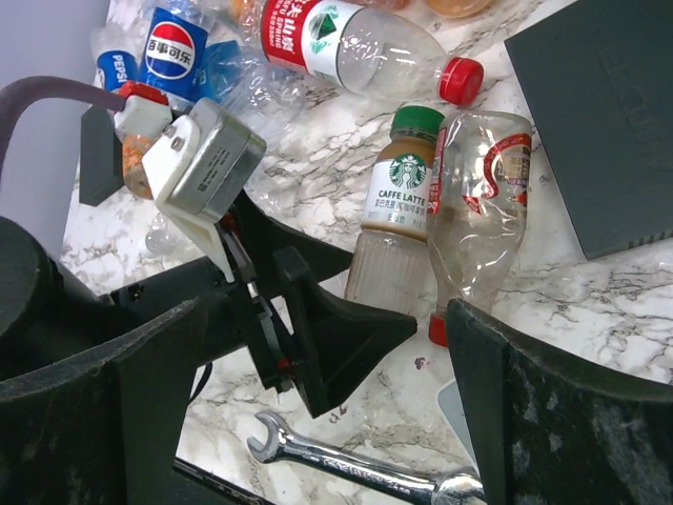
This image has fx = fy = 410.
To place the blue label at (176, 42) at the bottle at (482, 157), the robot would have to move it horizontally to the right in the image.
With the bottle at (482, 157) as reference, camera depth of the blue label at (176, 42): farther.
Considering only the image's vertical axis, the way the bottle at (482, 157) lies from the blue label at (176, 42) is down.
